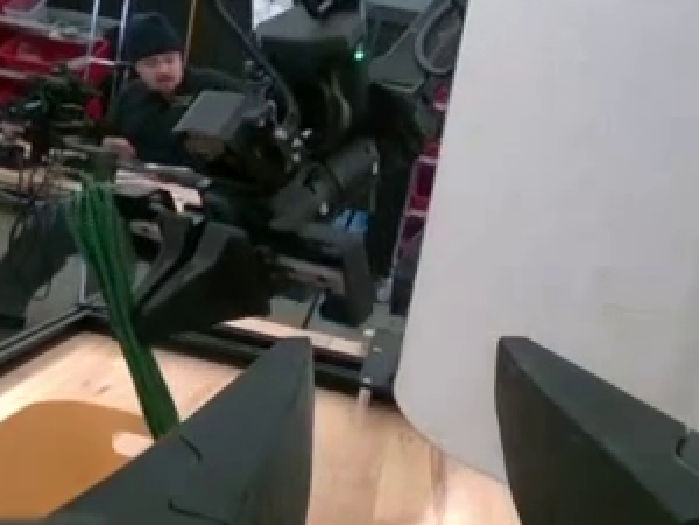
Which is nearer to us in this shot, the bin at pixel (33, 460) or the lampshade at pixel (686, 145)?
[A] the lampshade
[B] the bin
[A]
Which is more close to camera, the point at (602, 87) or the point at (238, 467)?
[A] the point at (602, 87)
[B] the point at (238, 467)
[B]
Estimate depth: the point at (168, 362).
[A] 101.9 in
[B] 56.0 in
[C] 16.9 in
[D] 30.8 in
[D]
